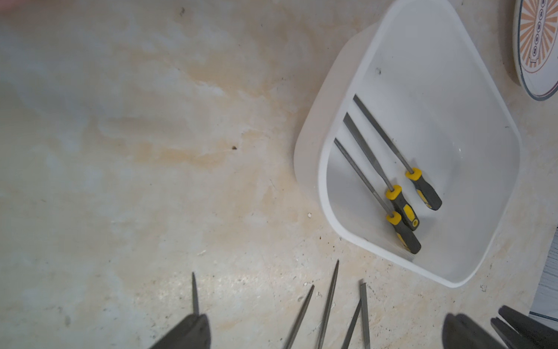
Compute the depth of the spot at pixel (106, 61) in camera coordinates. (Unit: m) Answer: The spot at pixel (106, 61) sits 0.149 m from the camera.
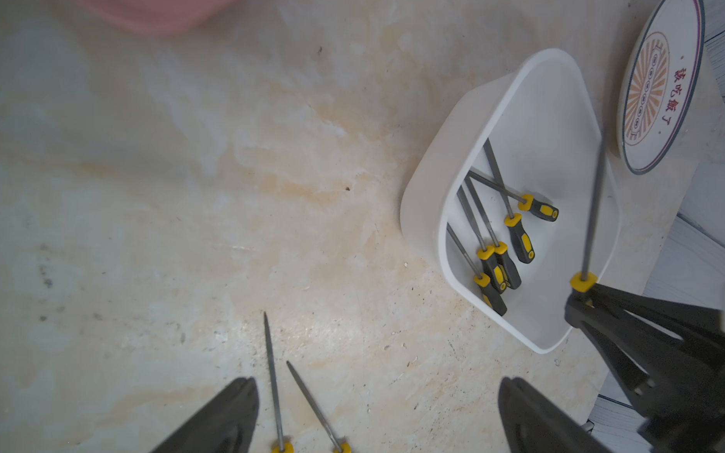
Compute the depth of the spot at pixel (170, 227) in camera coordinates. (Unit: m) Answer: The spot at pixel (170, 227) sits 0.146 m from the camera.
